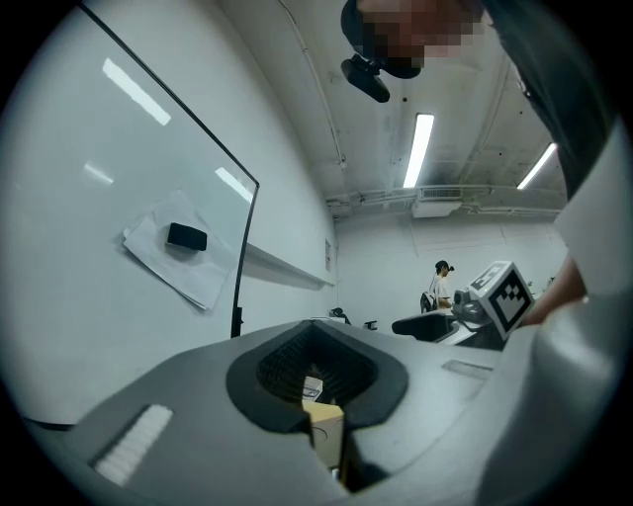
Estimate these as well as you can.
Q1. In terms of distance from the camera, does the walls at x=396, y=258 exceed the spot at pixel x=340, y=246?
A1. No.

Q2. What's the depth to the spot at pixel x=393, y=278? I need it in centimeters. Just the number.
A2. 296.4

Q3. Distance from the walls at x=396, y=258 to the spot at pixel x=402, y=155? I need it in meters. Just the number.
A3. 2.091

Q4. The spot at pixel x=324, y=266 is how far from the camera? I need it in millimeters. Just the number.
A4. 2490

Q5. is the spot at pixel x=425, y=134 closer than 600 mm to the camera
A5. No.

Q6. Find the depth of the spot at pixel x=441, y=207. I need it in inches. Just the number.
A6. 103.7

